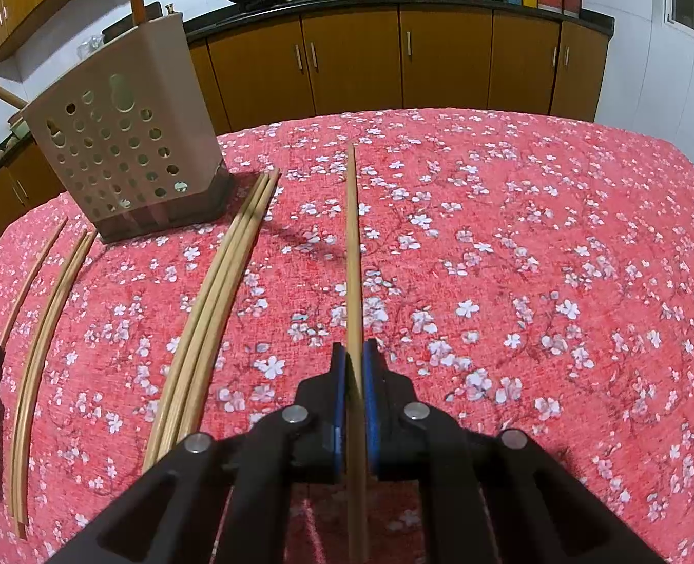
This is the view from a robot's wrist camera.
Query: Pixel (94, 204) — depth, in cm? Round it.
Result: approximately 18 cm
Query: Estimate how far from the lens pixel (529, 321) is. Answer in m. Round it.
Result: approximately 0.13 m
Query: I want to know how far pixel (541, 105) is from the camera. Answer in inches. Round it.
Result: approximately 46 in
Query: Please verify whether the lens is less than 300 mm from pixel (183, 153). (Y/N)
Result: Y
